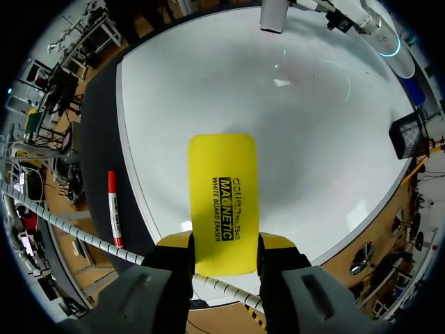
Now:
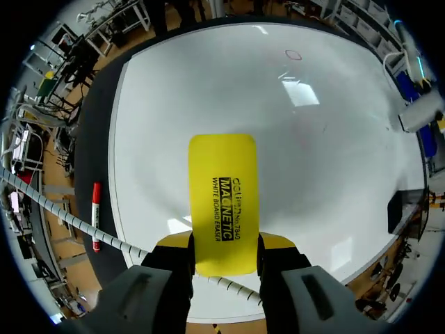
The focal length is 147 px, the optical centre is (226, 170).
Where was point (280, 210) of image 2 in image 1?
[300, 139]
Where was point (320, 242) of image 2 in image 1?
[344, 166]
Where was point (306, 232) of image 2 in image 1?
[329, 156]
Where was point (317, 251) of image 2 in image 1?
[344, 175]
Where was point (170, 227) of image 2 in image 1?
hidden
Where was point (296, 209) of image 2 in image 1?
[313, 137]
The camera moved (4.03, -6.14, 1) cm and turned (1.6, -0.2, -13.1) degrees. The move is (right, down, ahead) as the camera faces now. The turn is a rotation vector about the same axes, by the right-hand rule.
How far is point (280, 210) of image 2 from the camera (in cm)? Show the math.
In image 1: (300, 139)
Lens distortion: too large to triangulate
Estimated depth: about 16.5 cm
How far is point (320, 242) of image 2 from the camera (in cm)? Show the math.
In image 1: (344, 166)
Lens distortion: too large to triangulate
Estimated depth: about 15.3 cm
